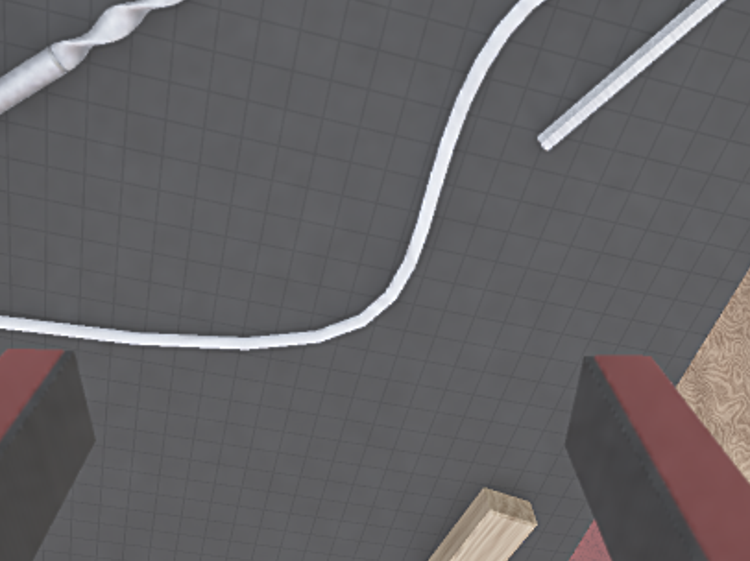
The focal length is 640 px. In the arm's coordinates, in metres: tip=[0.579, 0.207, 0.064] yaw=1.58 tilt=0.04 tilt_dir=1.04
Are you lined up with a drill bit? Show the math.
Drill bit: at (71, 50)
Spot straight below the gripper: (331, 179)
Gap right in the picture ≈ -0.073 m
Gap up in the picture ≈ 0.041 m
Picture right, in the arm's axes = (cos(yaw), sin(yaw)) = (cos(1.58), sin(1.58)) = (-0.009, 1.000)
Picture up, in the arm's axes = (-sin(yaw), cos(yaw)) = (-1.000, -0.009)
Move = gap right * picture right + gap up * picture up = -0.073 * (-0.009, 1.000) + 0.041 * (-1.000, -0.009) = (-0.040, -0.073) m
Goal = tip + move = (0.579, 0.207) + (-0.040, -0.073) = (0.539, 0.134) m
Distance to move = sqrt((-0.040)^2 + (-0.073)^2) = 0.083 m
Lined up (within 0.02 m)? 0.083 >= 0.02, so no
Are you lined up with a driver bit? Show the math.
Driver bit: at (653, 48)
Spot straight below the gripper: (331, 179)
Gap right in the picture ≈ 0.093 m
Gap up in the picture ≈ 0.042 m
Picture right, in the arm's axes = (cos(yaw), sin(yaw)) = (cos(1.58), sin(1.58)) = (-0.009, 1.000)
Picture up, in the arm's axes = (-sin(yaw), cos(yaw)) = (-1.000, -0.009)
Move = gap right * picture right + gap up * picture up = 0.093 * (-0.009, 1.000) + 0.042 * (-1.000, -0.009) = (-0.043, 0.093) m
Goal = tip + move = (0.579, 0.207) + (-0.043, 0.093) = (0.536, 0.300) m
Distance to move = sqrt((-0.043)^2 + 0.093^2) = 0.102 m
Lined up (within 0.02 m)? 0.102 >= 0.02, so no
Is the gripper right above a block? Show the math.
Block: at (477, 547)
Spot straight below the gripper: (331, 179)
Gap right in the picture ≈ 0.063 m
Gap up in the picture ≈ -0.163 m
Picture right, in the arm's axes = (cos(yaw), sin(yaw)) = (cos(1.58), sin(1.58)) = (-0.009, 1.000)
Picture up, in the arm's axes = (-sin(yaw), cos(yaw)) = (-1.000, -0.009)
Move = gap right * picture right + gap up * picture up = 0.063 * (-0.009, 1.000) + (-0.163) * (-1.000, -0.009) = (0.162, 0.064) m
Goal = tip + move = (0.579, 0.207) + (0.162, 0.064) = (0.741, 0.271) m
Distance to move = sqrt(0.162^2 + 0.064^2) = 0.174 m
Lined up (within 0.02 m)? 0.174 >= 0.02, so no
